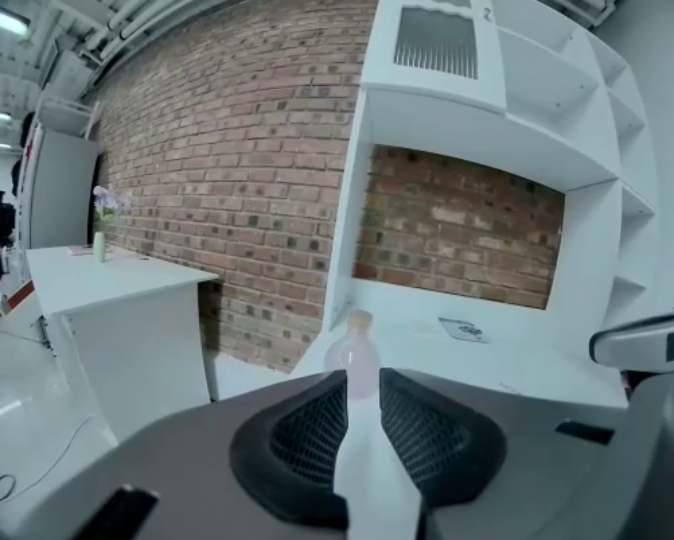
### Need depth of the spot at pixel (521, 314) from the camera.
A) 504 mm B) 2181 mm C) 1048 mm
A)

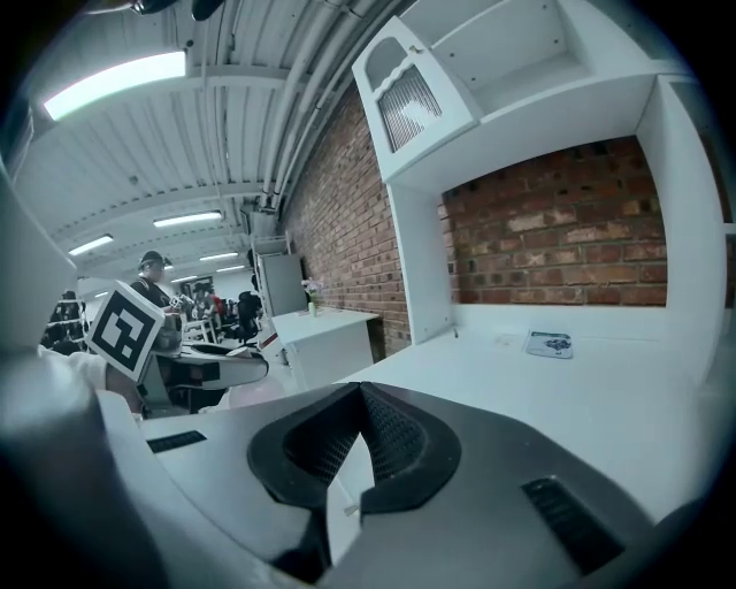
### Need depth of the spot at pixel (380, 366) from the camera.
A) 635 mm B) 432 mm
B)

